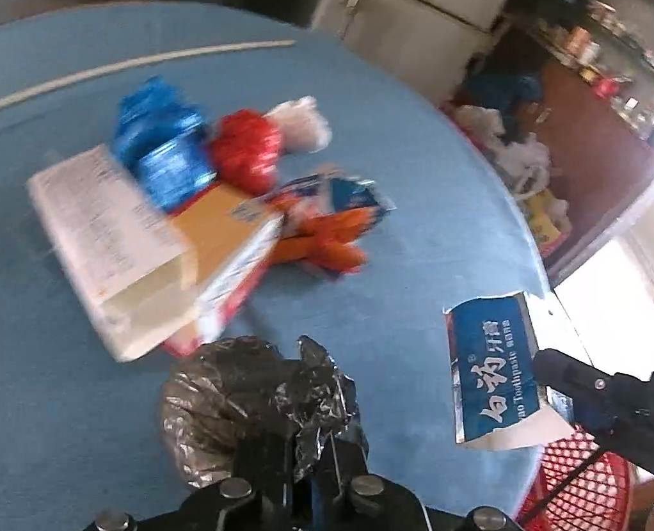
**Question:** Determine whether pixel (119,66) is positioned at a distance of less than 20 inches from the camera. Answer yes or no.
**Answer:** Yes

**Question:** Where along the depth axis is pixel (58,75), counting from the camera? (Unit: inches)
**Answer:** ~12 inches

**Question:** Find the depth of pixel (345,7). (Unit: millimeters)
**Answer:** ~761 millimeters

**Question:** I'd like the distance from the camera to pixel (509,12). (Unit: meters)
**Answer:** ~1.30 meters

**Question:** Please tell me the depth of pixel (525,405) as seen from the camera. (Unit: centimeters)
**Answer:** ~16 centimeters

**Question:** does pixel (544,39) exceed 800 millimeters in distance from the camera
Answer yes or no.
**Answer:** Yes

